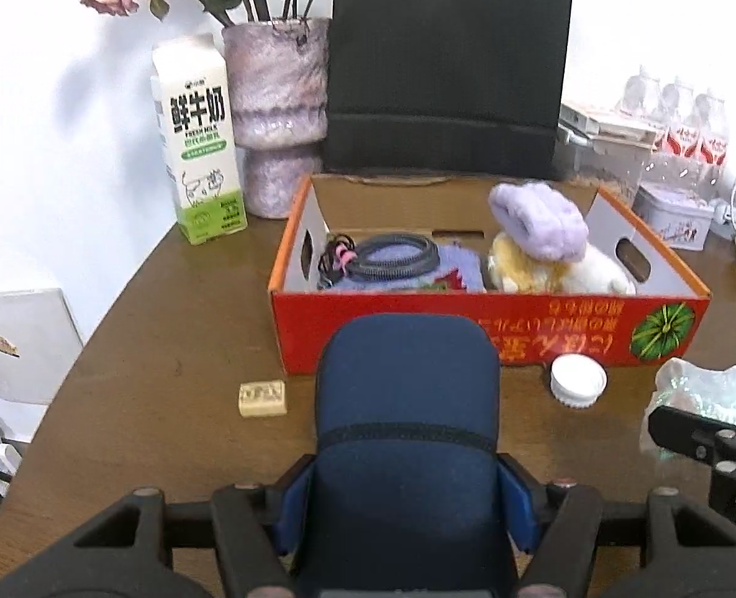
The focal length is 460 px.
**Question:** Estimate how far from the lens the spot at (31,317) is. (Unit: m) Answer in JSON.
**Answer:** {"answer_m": 0.780}

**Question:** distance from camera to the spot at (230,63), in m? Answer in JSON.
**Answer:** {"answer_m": 0.450}

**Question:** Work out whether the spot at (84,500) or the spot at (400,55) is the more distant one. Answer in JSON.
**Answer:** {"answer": "spot at (400,55)"}

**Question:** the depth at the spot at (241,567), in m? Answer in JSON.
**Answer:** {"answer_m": 0.064}

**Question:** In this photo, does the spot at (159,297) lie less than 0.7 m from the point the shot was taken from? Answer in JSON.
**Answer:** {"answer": true}

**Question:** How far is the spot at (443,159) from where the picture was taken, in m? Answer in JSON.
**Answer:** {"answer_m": 0.508}

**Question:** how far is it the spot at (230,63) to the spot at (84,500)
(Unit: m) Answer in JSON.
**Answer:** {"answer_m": 0.440}

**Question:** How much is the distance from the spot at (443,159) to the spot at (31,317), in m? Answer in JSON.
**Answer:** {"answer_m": 0.849}

